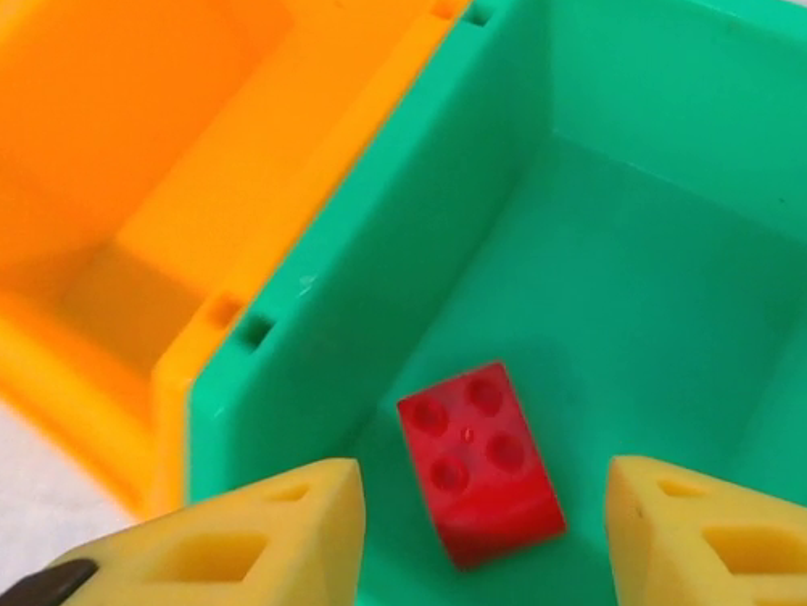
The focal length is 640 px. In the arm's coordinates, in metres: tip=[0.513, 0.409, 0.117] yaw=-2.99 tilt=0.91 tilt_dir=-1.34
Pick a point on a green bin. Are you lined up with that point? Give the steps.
Green bin: at (690, 186)
Going straight down, the gripper lands at: (511, 520)
Error right in the picture ≈ 0.060 m
Error up in the picture ≈ 0.098 m
Picture right, in the arm's axes = (cos(yaw), sin(yaw)) = (cos(-2.99), sin(-2.99)) = (-0.989, -0.151)
Picture up, in the arm's axes = (-sin(yaw), cos(yaw)) = (0.151, -0.989)
Move = error right * picture right + error up * picture up = 0.060 * (-0.989, -0.151) + 0.098 * (0.151, -0.989) = (-0.045, -0.106) m
New position = tip + move = (0.513, 0.409) + (-0.045, -0.106) = (0.468, 0.303) m
Distance to move = sqrt((-0.045)^2 + (-0.106)^2) = 0.115 m
Lined up (within 0.02 m)? 0.115 >= 0.02, so no
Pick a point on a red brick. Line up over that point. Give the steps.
Red brick: at (480, 463)
Going straight down, the gripper lands at: (511, 520)
Error right in the picture ≈ -0.007 m
Error up in the picture ≈ 0.013 m
Picture right, in the arm's axes = (cos(yaw), sin(yaw)) = (cos(-2.99), sin(-2.99)) = (-0.989, -0.151)
Picture up, in the arm's axes = (-sin(yaw), cos(yaw)) = (0.151, -0.989)
Move = error right * picture right + error up * picture up = -0.007 * (-0.989, -0.151) + 0.013 * (0.151, -0.989) = (0.009, -0.012) m
New position = tip + move = (0.513, 0.409) + (0.009, -0.012) = (0.522, 0.397) m
Distance to move = sqrt(0.009^2 + (-0.012)^2) = 0.015 m
Already lined up (within 0.02 m)? 0.015 < 0.02, so yes
